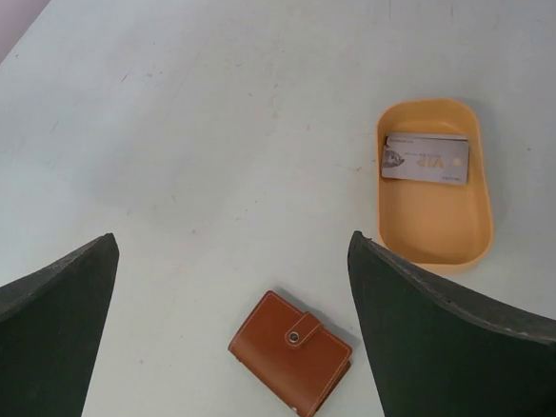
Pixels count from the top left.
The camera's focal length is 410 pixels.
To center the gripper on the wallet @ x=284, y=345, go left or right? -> right
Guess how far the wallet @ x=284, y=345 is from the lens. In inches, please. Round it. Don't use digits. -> sixteen inches
